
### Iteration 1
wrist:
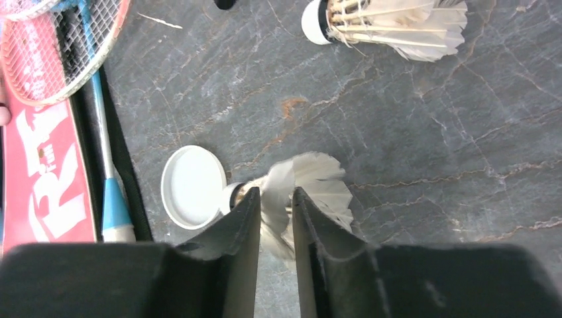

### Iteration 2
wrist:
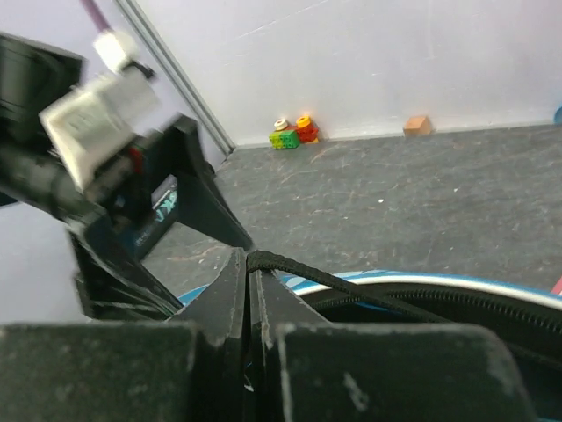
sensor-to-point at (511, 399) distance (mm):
32
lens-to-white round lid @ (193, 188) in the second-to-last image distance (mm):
232
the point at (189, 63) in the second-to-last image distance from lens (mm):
243
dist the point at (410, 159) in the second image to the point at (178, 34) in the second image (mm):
548
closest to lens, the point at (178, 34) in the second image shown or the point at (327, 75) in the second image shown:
point at (327, 75) in the second image shown
